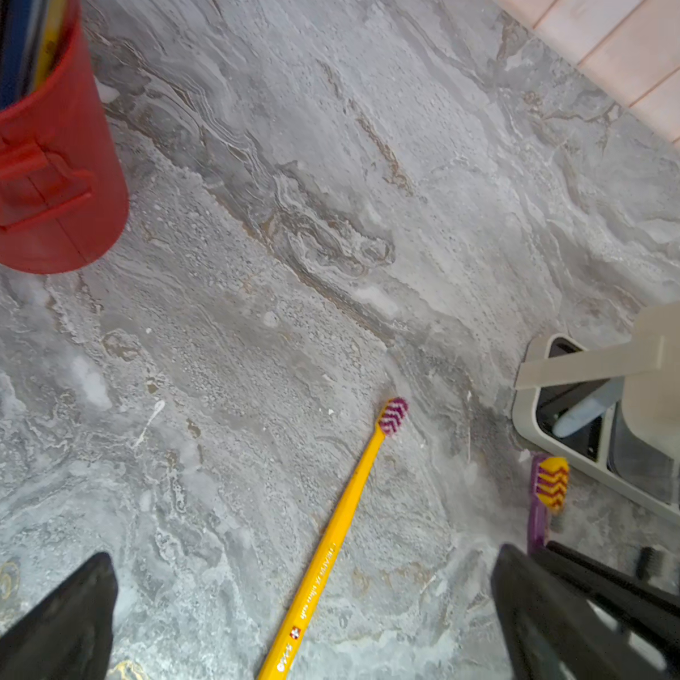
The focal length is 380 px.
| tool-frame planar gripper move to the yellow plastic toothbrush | left: 0.4cm, down: 14.1cm |
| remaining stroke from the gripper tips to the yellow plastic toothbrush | 6.6cm |
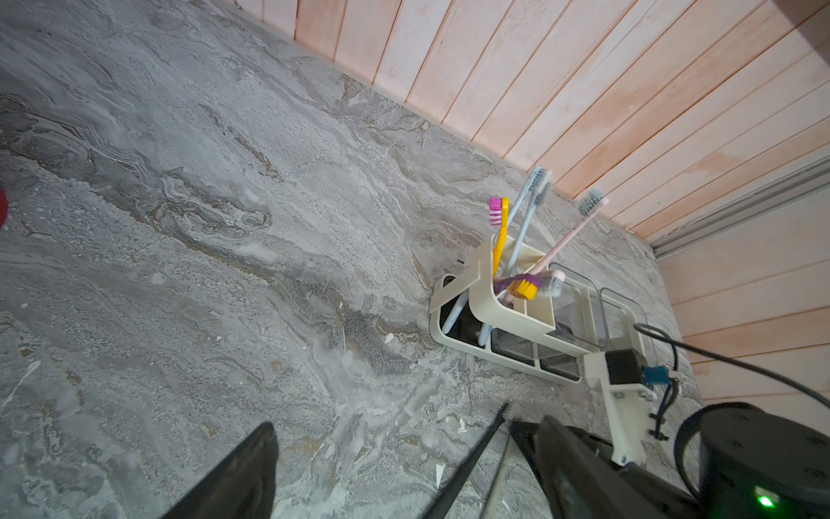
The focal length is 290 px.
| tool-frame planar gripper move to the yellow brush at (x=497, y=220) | right: 7.1cm, up: 1.4cm |
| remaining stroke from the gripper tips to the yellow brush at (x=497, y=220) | 15.7cm |
